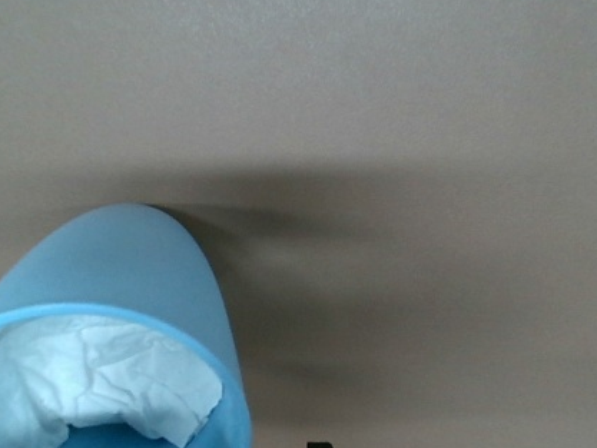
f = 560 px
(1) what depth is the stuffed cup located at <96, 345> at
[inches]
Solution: ~6.4 in
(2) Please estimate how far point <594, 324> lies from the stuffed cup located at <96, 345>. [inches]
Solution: ~7.9 in
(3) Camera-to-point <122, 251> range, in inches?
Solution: ~5.9 in
